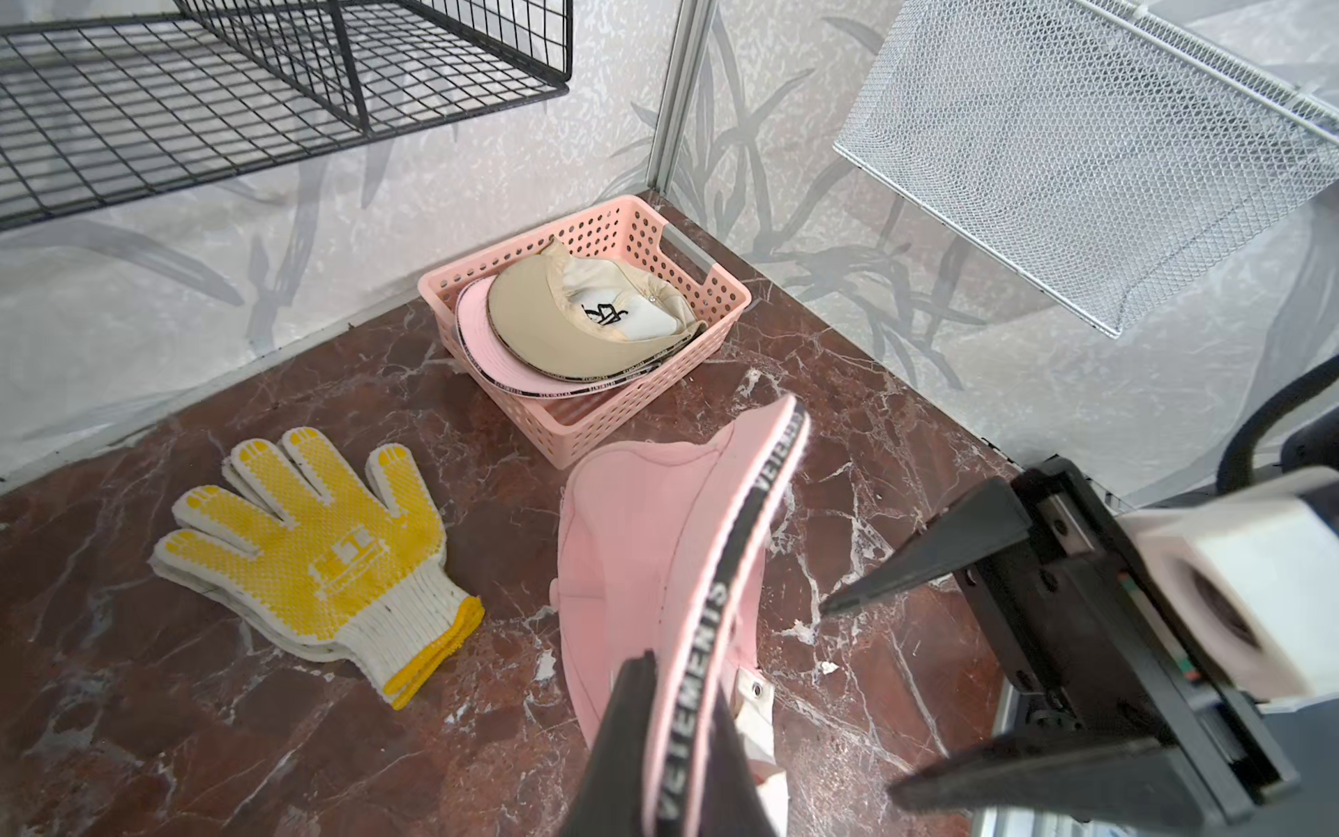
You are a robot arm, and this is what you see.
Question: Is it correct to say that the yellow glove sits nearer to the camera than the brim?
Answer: no

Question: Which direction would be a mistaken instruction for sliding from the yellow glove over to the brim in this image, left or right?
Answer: left

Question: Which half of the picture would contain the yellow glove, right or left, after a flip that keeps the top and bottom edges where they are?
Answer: right

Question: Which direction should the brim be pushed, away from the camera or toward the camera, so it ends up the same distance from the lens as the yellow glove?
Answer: away from the camera

